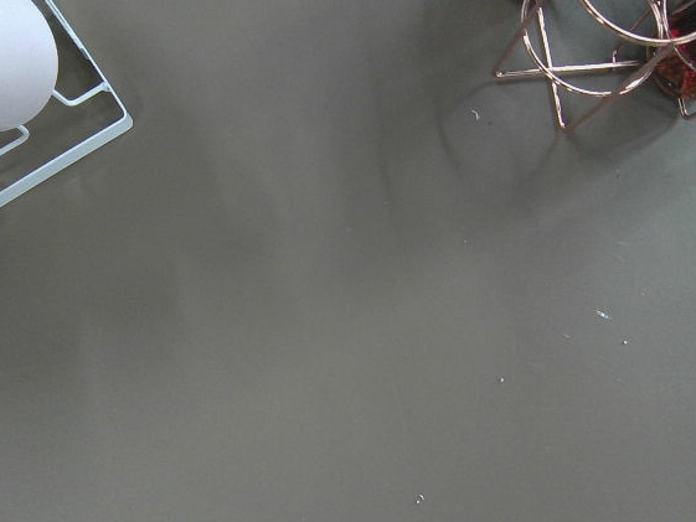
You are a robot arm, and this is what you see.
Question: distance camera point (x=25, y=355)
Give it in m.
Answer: 0.347 metres

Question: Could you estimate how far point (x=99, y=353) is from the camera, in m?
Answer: 0.351 metres

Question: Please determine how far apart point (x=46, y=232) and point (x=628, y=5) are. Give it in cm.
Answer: 42.6 centimetres

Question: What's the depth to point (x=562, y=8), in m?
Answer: 0.414 metres

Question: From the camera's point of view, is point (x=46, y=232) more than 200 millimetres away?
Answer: yes

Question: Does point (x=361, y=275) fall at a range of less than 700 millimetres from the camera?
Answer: yes

